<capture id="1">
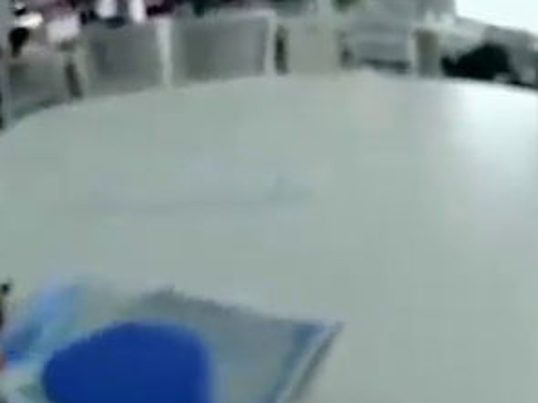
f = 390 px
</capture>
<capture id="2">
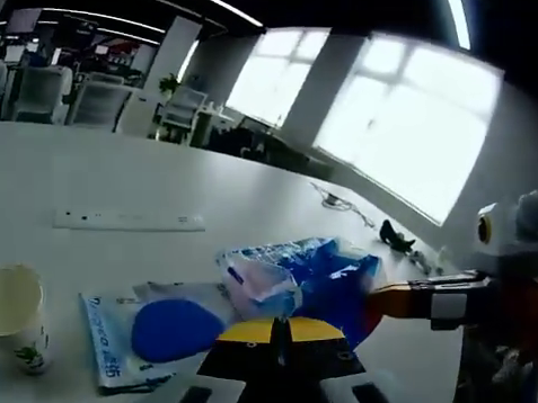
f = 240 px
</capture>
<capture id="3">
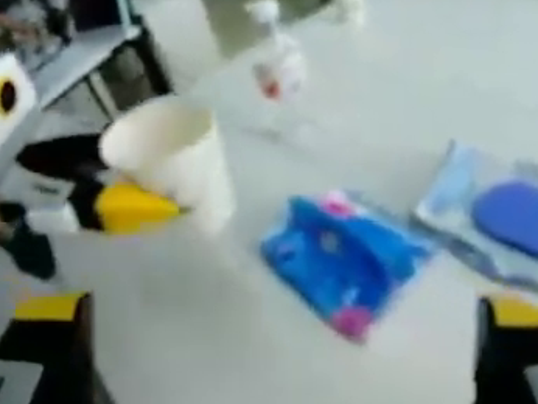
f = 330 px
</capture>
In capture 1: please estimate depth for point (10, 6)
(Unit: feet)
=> ~13.6 ft
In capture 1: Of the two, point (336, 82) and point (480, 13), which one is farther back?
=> point (480, 13)
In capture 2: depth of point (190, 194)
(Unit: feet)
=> ~1.9 ft
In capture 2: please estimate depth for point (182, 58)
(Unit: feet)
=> ~15.0 ft
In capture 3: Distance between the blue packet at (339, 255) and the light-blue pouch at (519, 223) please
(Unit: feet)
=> ~0.6 ft
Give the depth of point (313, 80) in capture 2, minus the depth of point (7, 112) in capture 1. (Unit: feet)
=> 2.2 ft
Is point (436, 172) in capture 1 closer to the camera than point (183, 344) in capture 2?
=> no
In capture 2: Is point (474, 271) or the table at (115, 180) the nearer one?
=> point (474, 271)
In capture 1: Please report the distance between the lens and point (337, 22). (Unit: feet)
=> ~9.0 ft
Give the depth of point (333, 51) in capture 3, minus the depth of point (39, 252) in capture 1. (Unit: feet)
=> 0.7 ft
